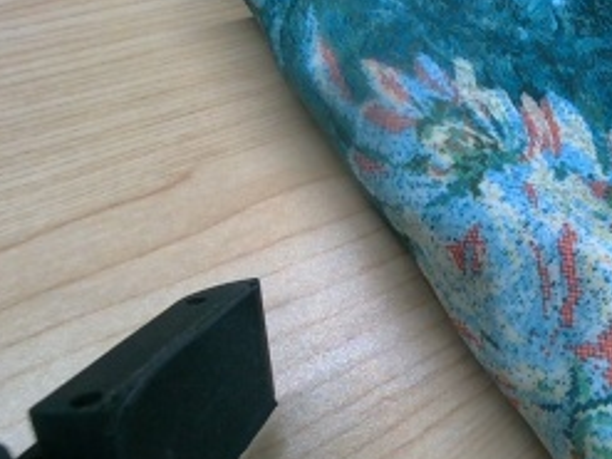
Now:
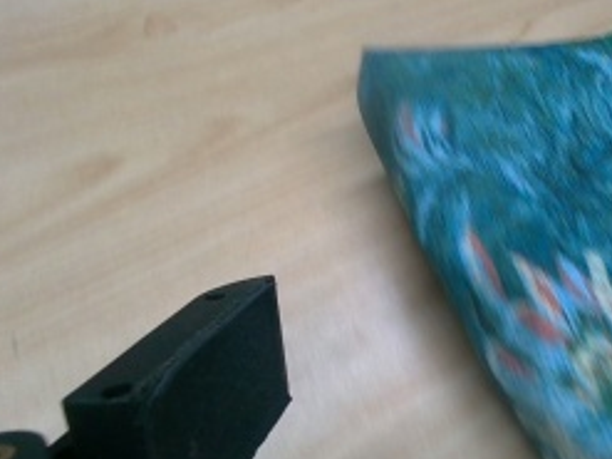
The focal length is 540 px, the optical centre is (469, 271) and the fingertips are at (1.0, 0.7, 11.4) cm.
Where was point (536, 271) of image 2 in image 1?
[387, 68]
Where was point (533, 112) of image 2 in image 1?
out of view
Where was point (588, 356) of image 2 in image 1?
[440, 129]
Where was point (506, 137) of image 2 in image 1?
out of view
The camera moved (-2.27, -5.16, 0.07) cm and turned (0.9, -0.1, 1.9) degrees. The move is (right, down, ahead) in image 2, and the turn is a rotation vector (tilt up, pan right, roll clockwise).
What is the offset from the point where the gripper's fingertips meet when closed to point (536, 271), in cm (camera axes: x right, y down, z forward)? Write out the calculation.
Match in image 1: (387, 68)
Lens distortion: small
Corrected for the turn = (387, 68) rotated by (-0.9, 0.1, -1.9) degrees = (382, 80)
Parallax in y = 80 - 271 = -191 px
Pixels from centre = 80 - 271 = -191 px
Depth = (focal length * move down - pixels from centre * move ahead) / parallax = (540 * (-5.16) - (-191) * 0.07) / (-191) = (-2786.4 - (-13.37)) / (-191) = -2773.03 / (-191) = 14.5 cm
Right of the camera = (x - centre x) * depth / focal length = (536 - 469) * 14.5 / 540 = 1.8 cm
Down from the camera = (y - centre y) * depth / focal length = (271 - 271) * 14.5 / 540 = 0.0 cm
From the fingertips = (right, down, depth) - fingertips = (1.8, 0.0, 14.5) - (1.0, 0.7, 11.4) = (0.8, -0.7, 3.1) cm
Between the fingers? no
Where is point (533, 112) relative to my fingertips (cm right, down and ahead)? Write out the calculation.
Match in image 1: out of view, so can't triangulate
Depth by eye ~ 16.8 cm
Right of the camera = (x - centre x) * depth / focal length = (533 - 469) * 16.8 / 540 = 2.0 cm
Down from the camera = (y - centre y) * depth / focal length = (112 - 271) * 16.8 / 540 = -4.9 cm
From the fingertips = (right, down, depth) - fingertips = (2.0, -4.9, 16.8) - (1.0, 0.7, 11.4) = (1.0, -5.6, 5.4) cm
Between the fingers? no
